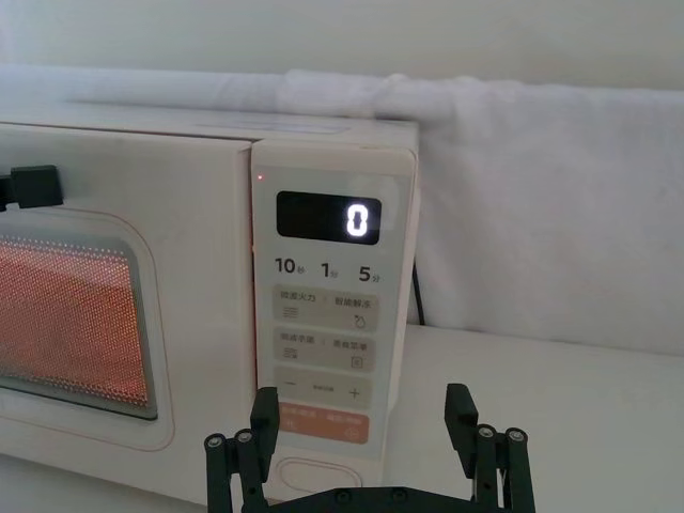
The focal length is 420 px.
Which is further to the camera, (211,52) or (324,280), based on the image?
(211,52)

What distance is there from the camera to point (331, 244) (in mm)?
217

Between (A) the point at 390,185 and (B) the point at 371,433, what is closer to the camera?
(A) the point at 390,185

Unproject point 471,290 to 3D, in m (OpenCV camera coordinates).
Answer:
(0.164, 0.039, 0.530)

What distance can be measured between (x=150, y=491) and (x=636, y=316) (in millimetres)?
547

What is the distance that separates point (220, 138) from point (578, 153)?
0.40m

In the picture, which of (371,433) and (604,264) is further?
(604,264)

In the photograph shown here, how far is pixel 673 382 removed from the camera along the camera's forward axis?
0.47 m

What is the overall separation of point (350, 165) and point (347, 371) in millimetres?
117

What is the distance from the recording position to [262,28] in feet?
1.76

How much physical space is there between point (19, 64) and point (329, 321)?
1.818 ft

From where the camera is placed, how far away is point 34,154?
22.7 centimetres

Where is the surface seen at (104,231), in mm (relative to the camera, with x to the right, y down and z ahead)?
(-134, -16, 236)

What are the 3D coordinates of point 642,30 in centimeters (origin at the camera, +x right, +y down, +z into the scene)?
(34.4, -26.1, 47.6)

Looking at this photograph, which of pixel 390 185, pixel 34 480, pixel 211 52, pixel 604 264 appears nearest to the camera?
pixel 390 185

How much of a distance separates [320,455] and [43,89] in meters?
0.54

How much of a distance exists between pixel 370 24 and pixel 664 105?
1.097 feet

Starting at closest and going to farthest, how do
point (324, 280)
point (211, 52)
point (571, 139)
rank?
point (324, 280) → point (571, 139) → point (211, 52)

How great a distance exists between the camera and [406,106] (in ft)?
1.47

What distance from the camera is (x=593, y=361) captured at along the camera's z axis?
49.8cm

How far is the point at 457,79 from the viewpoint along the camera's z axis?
1.483 ft

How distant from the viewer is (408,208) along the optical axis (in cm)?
20.4

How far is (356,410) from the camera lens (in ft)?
0.83
